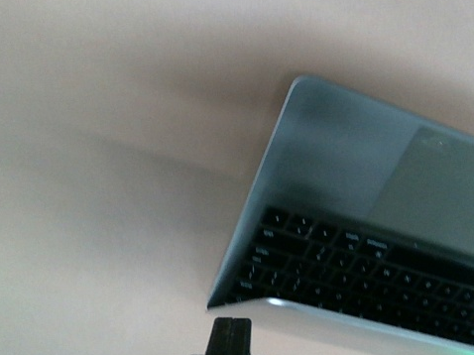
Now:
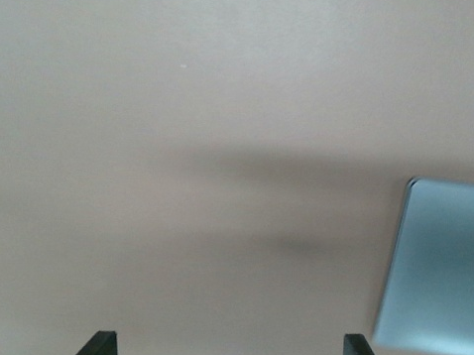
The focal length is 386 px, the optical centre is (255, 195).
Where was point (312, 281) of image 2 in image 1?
[117, 214]
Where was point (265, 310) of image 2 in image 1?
[43, 243]
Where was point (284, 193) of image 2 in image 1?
[65, 58]
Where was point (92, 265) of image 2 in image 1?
out of view
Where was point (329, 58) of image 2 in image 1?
out of view
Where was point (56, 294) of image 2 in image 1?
out of view
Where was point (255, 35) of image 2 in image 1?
out of view
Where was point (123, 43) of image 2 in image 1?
out of view
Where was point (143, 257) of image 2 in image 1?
out of view
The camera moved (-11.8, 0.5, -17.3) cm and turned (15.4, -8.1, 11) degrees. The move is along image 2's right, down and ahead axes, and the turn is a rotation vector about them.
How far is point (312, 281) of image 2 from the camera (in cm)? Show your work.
Same point in image 1: (117, 214)
Lens distortion: small
With the camera's turn undone = (117, 214) rotated by (-15.4, 8.1, -11) degrees = (186, 341)
Disparity in x = 186 - 312 = -126 px
Pixels from centre = 186 - 255 = -69 px
Depth = (focal length * move right - pixels from centre * move ahead) / disparity = (386 * (-11.8) - (-69) * (-17.3)) / (-126) = (-4554.8 - 1193.7) / (-126) = -5748.5 / (-126) = 45.6 cm
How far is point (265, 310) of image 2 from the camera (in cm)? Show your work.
Same point in image 1: (43, 243)
Lens distortion: small
With the camera's turn undone = (43, 243) rotated by (-15.4, 8.1, -11) degrees = (118, 384)
Disparity in x = 118 - 265 = -147 px
Pixels from centre = 118 - 255 = -137 px
Depth = (focal length * move right - pixels from centre * move ahead) / disparity = (386 * (-11.8) - (-137) * (-17.3)) / (-147) = (-4554.8 - 2370.1) / (-147) = -6924.9 / (-147) = 47.1 cm
